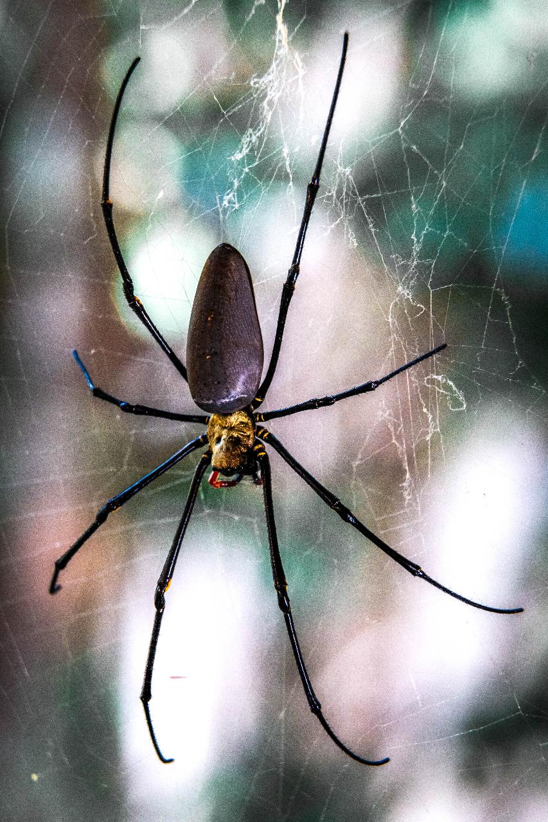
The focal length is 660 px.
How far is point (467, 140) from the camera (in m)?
0.13
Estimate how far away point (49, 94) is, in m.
0.16
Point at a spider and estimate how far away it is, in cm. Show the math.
Position in the image: (232, 413)
Edge pixels: (138, 58), (345, 753)
Size in the image = √((345 − 138)² + (753 − 58)²) = 725 px
Actual size ≈ 12.0 cm
Depth = focal length × actual size / size in the image = 660 × 12.0 / 725 = 10.9 cm
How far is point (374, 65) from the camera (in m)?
0.14
